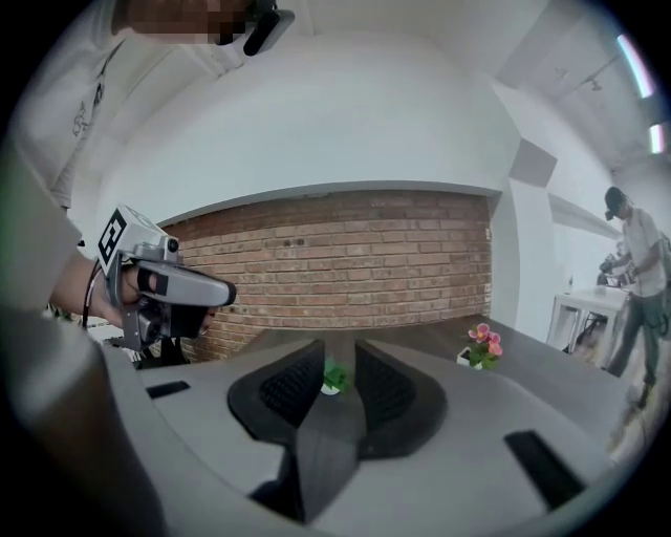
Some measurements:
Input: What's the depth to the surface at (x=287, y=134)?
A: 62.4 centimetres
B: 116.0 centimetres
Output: A
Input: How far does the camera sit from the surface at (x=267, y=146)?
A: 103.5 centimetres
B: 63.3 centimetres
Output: B
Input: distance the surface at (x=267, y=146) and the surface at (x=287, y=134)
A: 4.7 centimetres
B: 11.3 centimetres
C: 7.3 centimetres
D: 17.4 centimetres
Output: B
